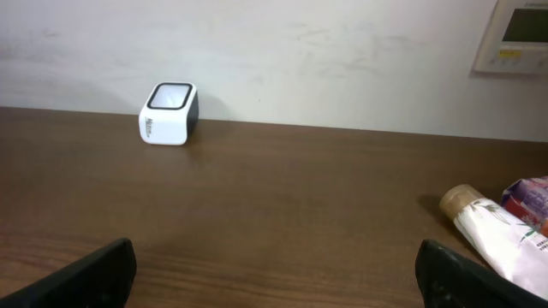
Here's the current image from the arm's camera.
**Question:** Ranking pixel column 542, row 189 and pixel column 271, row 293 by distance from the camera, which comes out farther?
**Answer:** Pixel column 542, row 189

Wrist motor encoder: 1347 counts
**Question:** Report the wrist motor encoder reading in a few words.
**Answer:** 1347 counts

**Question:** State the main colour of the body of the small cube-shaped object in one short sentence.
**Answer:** The body of the cube-shaped object is white.

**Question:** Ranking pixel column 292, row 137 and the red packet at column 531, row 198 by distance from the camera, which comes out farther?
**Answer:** Pixel column 292, row 137

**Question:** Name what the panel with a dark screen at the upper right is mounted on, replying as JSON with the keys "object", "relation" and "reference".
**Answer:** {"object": "panel with a dark screen", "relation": "on", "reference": "wall"}

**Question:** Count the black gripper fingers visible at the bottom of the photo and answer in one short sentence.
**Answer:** There are two black gripper fingers visible.

